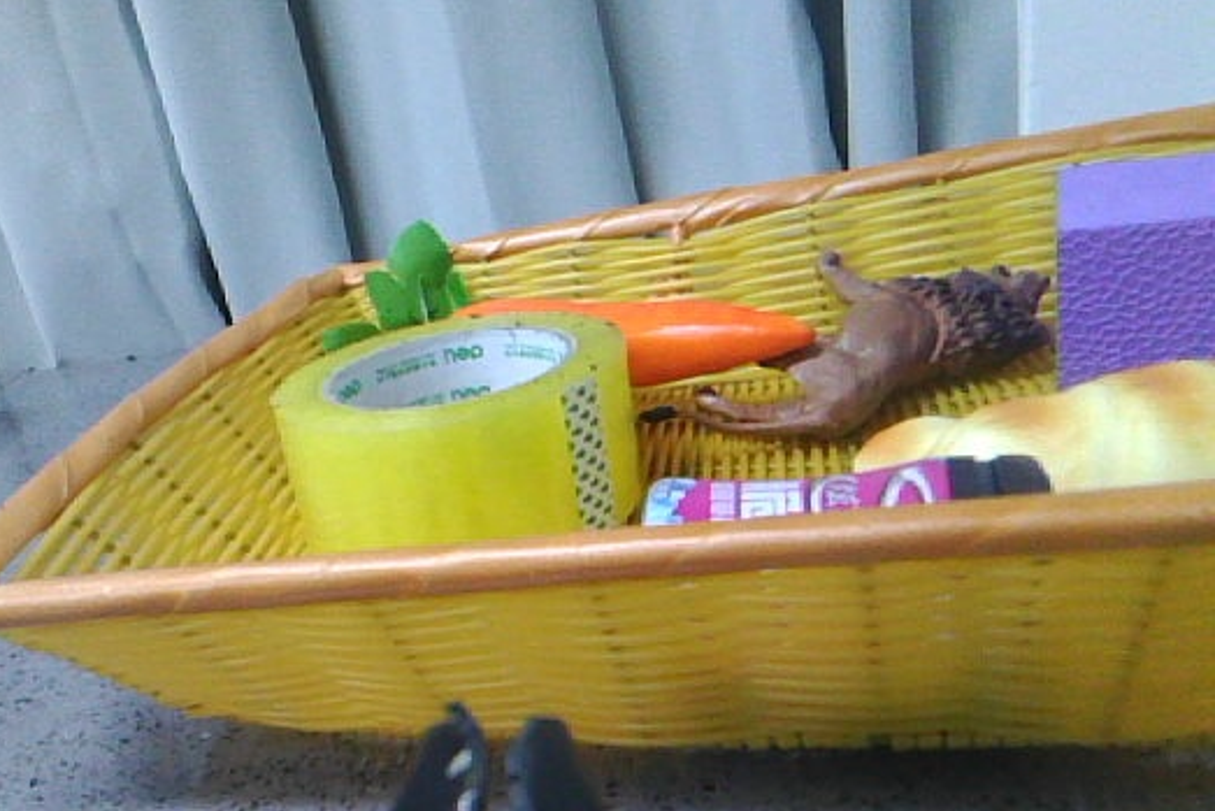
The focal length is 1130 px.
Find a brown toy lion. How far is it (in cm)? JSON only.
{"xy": [902, 349], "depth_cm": 36.9}
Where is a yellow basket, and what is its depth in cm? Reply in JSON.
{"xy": [495, 658], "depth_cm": 22.3}
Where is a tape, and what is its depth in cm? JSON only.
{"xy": [454, 431], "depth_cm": 30.9}
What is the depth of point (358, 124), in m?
0.633
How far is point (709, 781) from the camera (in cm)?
24.2
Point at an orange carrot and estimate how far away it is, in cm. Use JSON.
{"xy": [646, 333], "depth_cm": 38.0}
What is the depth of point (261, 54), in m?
0.603
